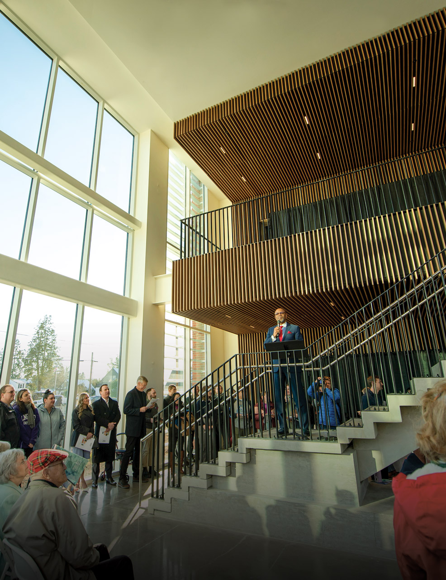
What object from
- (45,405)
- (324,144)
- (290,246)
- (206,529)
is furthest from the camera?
(324,144)

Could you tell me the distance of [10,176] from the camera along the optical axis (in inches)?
252

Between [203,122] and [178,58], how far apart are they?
1.44 metres

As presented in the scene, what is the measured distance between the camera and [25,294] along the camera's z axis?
6.32 m

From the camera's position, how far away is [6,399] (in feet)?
16.0

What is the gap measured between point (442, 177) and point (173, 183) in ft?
26.1

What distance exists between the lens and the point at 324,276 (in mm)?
6855

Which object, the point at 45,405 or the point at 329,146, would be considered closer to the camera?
the point at 45,405

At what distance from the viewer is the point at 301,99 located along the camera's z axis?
24.8 feet

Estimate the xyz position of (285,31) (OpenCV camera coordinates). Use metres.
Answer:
(1.23, -5.12, 6.79)

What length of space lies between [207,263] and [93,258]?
8.87ft

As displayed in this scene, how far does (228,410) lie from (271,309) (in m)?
3.75

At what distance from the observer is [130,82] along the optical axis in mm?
8938

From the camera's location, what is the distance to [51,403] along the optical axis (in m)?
5.80

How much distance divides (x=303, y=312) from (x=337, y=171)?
423 centimetres

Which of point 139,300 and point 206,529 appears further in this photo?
point 139,300

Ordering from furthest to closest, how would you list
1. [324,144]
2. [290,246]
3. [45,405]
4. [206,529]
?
[324,144] → [290,246] → [45,405] → [206,529]

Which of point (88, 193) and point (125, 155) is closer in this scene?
point (88, 193)

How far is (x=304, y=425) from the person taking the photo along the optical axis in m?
4.44

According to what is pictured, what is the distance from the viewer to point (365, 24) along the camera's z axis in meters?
6.56

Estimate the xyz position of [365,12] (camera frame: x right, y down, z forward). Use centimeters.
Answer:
(265, -515, 638)

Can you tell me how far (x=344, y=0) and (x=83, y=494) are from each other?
9686mm

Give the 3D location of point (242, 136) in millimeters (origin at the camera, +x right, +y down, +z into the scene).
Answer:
(494, -3837, 8602)
